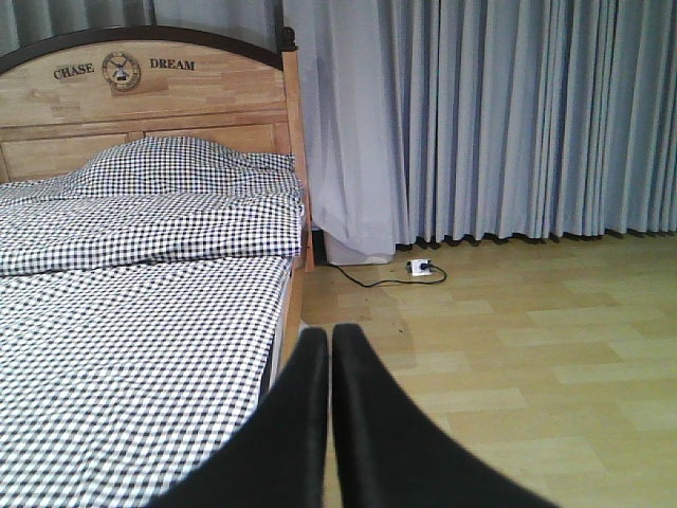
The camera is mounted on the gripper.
Operator: From this vantage point, how far off is the spot at (136, 273)? A rough figure will do. Tell me briefly.
Robot: Somewhere near 132 centimetres.
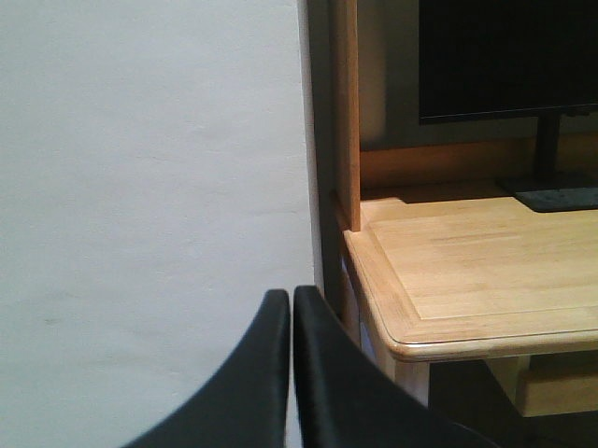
Operator: From this vantage point, how far off is the spot at (19, 83)? A rough figure will do. Tell me briefly.
Robot: Somewhere near 67 centimetres.
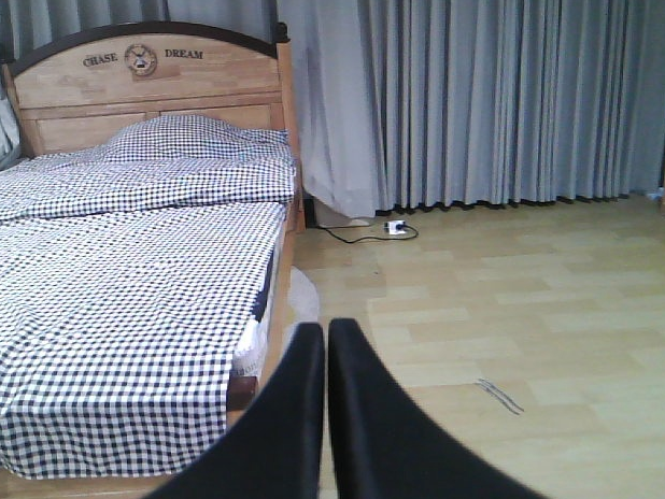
Operator: From this vantage point, how far off is the spot at (61, 354)? A rough figure will do. Tell me briefly.
Robot: Somewhere near 104 centimetres.
